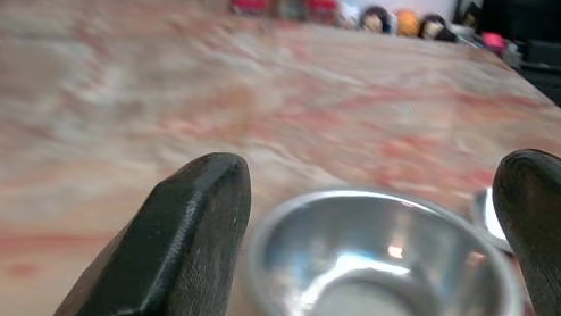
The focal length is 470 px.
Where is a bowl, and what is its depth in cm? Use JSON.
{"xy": [387, 281], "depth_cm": 25.0}
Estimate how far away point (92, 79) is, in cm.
48.5
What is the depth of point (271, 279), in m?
0.218
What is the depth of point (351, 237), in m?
0.260
